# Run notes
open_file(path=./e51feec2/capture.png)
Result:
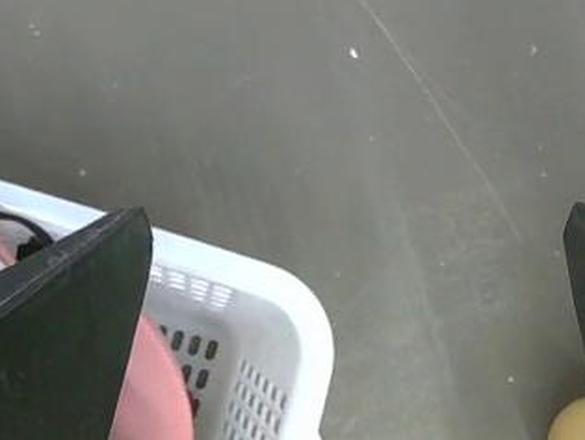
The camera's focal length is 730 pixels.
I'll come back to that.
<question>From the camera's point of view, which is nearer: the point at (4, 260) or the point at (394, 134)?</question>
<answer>The point at (4, 260)</answer>
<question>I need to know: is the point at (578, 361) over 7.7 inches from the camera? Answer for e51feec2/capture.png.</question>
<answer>Yep</answer>
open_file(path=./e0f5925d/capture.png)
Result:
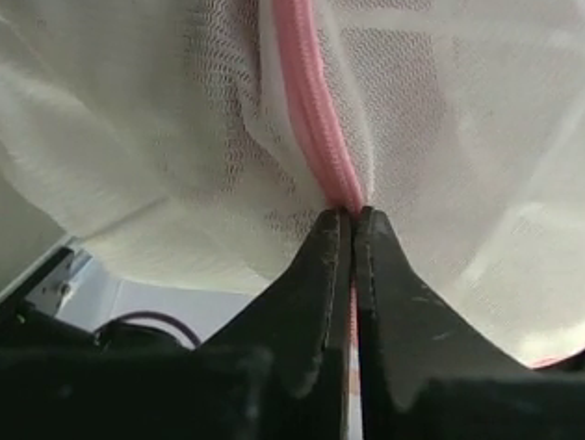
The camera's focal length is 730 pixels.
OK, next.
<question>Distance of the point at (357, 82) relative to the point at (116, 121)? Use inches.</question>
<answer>2.1 inches</answer>
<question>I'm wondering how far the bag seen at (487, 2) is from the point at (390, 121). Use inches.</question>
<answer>1.4 inches</answer>
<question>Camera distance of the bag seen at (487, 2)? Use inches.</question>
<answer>6.1 inches</answer>
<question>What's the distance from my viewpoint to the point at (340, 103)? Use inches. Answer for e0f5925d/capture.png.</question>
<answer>5.7 inches</answer>
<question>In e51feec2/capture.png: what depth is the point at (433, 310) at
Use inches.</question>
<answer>16.6 inches</answer>
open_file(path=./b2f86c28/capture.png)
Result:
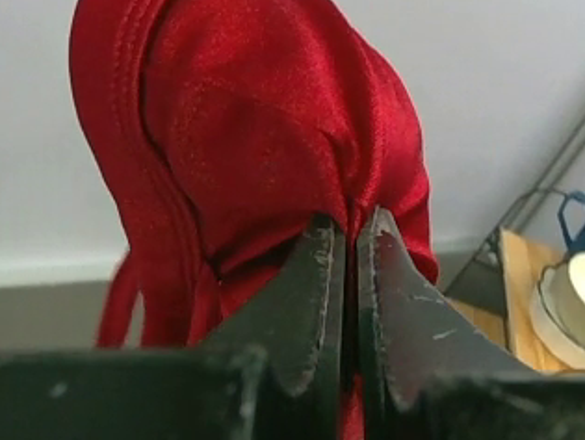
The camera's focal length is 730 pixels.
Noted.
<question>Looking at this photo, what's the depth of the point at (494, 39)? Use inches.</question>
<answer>35.1 inches</answer>
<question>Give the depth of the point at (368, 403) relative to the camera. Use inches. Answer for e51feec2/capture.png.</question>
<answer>16.5 inches</answer>
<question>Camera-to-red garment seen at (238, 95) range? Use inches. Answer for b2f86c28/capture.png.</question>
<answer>5.1 inches</answer>
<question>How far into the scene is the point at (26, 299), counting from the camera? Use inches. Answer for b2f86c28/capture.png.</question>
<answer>33.6 inches</answer>
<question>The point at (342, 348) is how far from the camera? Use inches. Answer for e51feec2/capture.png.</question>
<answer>16.5 inches</answer>
